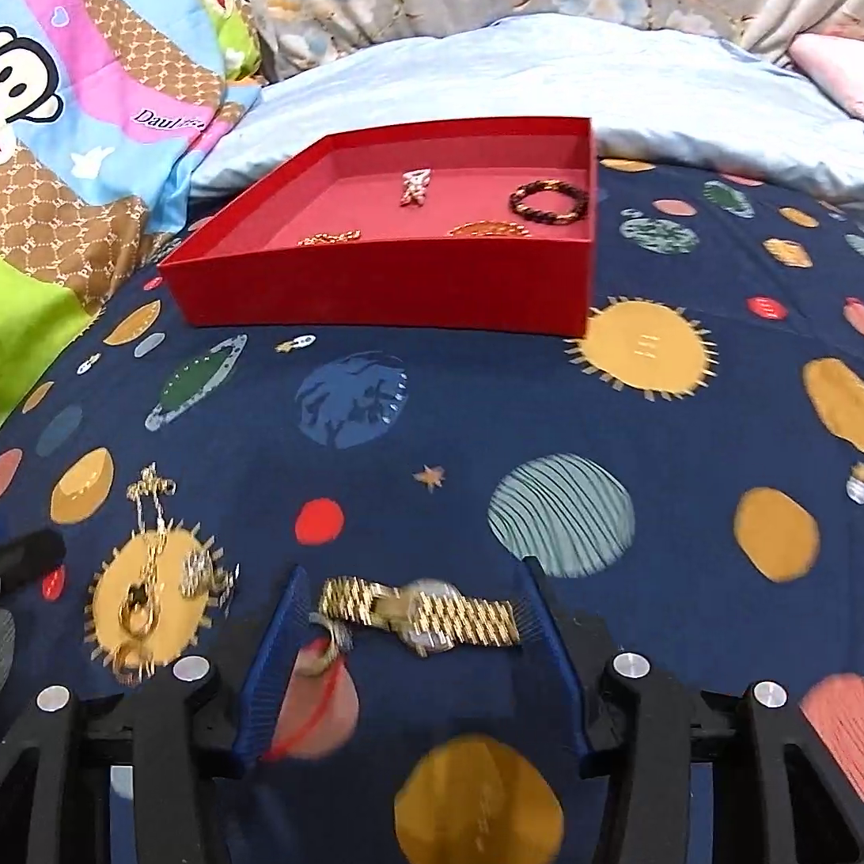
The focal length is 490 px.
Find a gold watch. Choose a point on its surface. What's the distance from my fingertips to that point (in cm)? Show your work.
Where the fingertips would meet: pixel (415, 587), depth ≈ 12.9 cm
Gold watch: pixel (424, 621), depth ≈ 14.3 cm
Ahead = object depth - fingertip depth = 14.3 - 12.9 = 1.4 cm
Right of the fingertips ≈ 0.3 cm
Down from the fingertips ≈ 1.5 cm
Distance = √(ahead² + right² + down²) = √(1.4² + 0.3² + 1.5²) = 2.1 cm
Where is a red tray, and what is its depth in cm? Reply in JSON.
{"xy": [240, 271], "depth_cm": 23.5}
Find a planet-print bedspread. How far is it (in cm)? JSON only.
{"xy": [763, 468], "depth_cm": 15.1}
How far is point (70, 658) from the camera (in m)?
0.15
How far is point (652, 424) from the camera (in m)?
0.17
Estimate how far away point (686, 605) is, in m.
0.13
